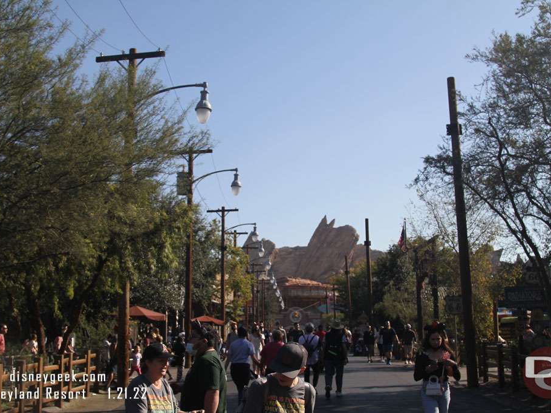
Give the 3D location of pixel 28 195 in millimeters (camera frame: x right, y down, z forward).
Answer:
(-4592, -203, 11585)

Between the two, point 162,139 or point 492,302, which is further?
point 492,302

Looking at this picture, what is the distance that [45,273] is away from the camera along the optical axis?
52.6ft

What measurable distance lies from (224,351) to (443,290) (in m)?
12.6

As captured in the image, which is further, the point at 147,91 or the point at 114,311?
the point at 114,311

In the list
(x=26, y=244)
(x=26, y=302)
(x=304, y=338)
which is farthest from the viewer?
(x=26, y=302)

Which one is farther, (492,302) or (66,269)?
(492,302)

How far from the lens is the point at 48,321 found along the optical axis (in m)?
31.5

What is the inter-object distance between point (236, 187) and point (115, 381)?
10.2m

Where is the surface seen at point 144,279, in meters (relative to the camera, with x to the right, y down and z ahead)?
(-7.17, 4.00, 34.06)

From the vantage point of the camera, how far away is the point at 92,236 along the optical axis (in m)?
13.7

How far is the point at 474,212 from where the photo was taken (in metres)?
17.5

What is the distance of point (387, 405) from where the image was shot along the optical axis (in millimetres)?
13044

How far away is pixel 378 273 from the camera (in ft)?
221

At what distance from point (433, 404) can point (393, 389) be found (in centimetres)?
876

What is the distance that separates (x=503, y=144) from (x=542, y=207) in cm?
175

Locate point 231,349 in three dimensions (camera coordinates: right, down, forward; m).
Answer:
(-0.81, 2.67, 11.63)

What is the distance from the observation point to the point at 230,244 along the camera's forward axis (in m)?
53.5

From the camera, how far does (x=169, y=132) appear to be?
14229 millimetres

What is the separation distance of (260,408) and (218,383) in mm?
1350

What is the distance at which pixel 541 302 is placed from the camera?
16585 mm

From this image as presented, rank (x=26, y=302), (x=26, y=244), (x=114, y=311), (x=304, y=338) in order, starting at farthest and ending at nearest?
(x=114, y=311)
(x=26, y=302)
(x=304, y=338)
(x=26, y=244)

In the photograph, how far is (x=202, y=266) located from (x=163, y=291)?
10141 mm
